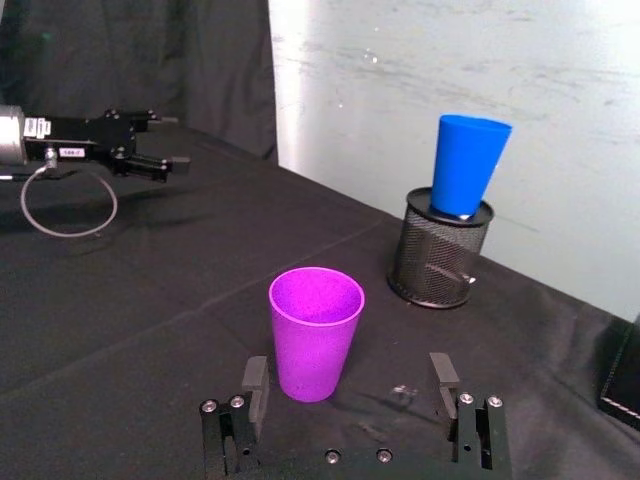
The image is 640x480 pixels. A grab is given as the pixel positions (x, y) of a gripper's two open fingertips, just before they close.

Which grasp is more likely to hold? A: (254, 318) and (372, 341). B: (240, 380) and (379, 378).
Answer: A

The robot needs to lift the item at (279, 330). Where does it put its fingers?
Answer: [[253, 318], [373, 332]]

